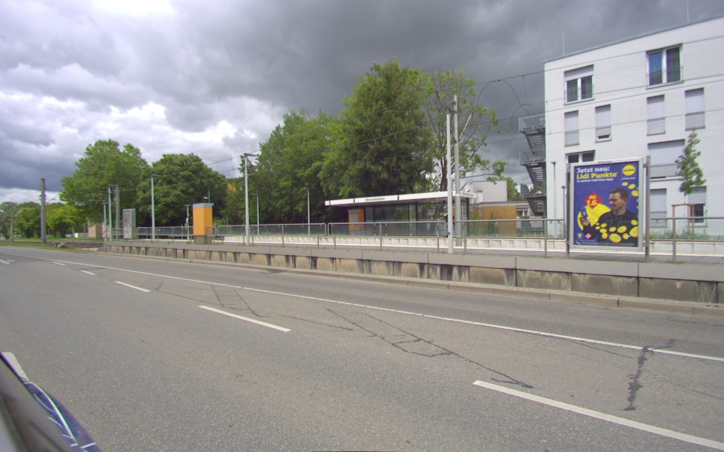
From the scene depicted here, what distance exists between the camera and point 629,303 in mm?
7325

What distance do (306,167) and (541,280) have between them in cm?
3576

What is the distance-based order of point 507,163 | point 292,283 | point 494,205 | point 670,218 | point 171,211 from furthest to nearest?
point 171,211 > point 494,205 > point 507,163 > point 292,283 > point 670,218

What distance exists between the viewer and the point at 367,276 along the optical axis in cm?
1147

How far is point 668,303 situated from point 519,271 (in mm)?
2866

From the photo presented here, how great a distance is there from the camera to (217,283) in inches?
424

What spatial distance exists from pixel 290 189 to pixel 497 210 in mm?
26621

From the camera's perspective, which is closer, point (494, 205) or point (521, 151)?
point (521, 151)

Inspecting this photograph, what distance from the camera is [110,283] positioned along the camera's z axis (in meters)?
11.1

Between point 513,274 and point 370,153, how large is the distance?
18.2 metres

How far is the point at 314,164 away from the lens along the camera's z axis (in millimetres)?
39580

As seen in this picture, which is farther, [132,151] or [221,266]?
[132,151]

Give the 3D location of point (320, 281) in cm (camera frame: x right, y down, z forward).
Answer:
(-108, 165, 1125)

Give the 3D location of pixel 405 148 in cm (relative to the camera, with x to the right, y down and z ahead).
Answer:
(370, -552, 2817)

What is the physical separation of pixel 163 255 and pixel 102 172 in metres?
52.8

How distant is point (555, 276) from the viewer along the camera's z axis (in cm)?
859

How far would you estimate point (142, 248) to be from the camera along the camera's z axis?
914 inches

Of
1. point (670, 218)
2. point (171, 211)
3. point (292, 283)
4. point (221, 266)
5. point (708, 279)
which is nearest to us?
point (708, 279)

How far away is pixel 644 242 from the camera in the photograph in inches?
297

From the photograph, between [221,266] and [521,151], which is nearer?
[221,266]

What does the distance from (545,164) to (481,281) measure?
99.1 ft

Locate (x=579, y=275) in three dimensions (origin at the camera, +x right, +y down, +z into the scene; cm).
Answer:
(493, 108, 830)

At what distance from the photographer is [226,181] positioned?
68.2 meters
